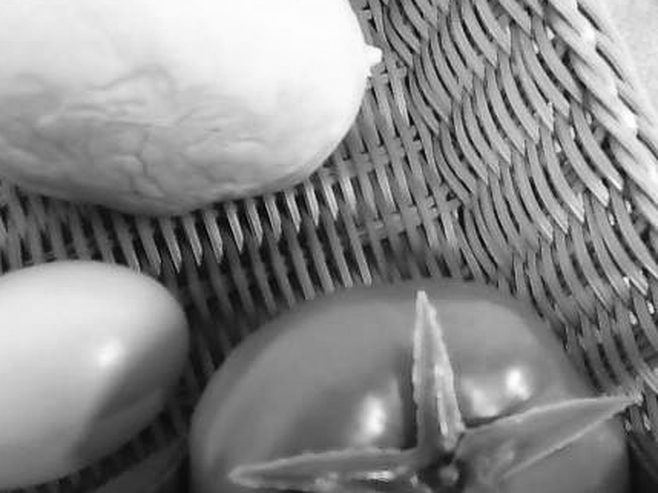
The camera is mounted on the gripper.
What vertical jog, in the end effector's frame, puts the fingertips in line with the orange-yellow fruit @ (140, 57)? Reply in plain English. A correction of 6.5 cm up.
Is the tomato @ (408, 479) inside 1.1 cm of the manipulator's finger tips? Nope
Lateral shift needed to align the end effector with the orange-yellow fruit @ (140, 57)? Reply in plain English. My estimate is 5.2 cm to the left.
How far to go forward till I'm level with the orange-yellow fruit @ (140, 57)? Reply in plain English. 3.5 cm forward.
